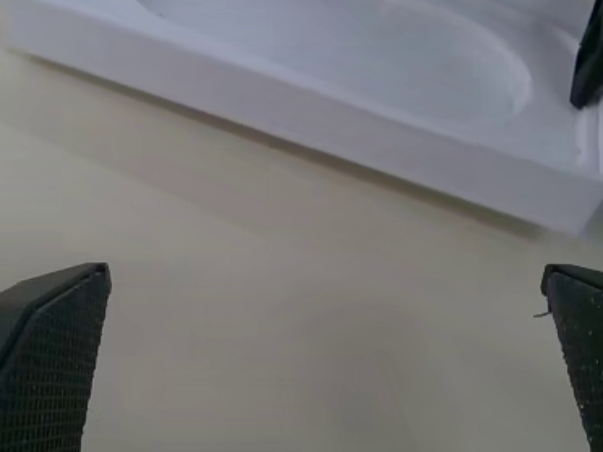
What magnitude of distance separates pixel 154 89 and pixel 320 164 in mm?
52

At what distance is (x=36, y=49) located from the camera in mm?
185

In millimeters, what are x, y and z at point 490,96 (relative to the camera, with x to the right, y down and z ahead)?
(61, -42, 209)

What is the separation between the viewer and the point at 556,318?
102mm

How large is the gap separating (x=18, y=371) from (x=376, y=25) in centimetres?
19.1

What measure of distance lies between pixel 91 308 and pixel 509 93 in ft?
0.528

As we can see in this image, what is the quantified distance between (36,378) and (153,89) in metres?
0.126

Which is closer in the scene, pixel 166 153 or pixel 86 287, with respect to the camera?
pixel 86 287

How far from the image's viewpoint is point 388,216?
7.09 inches

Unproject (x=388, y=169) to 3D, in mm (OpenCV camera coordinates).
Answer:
(24, -16, 178)

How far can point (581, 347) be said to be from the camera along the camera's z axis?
94 mm

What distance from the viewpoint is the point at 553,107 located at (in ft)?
0.637

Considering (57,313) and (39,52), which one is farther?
(39,52)

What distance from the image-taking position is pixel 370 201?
18.2 cm

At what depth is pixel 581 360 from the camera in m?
0.095

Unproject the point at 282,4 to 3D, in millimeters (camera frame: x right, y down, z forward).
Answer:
(-7, -78, 225)

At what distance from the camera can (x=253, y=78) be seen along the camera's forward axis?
0.559ft

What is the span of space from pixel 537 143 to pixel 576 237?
31 millimetres

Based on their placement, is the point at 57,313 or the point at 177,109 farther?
the point at 177,109

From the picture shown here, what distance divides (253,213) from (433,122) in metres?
0.053

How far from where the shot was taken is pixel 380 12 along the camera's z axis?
0.750ft
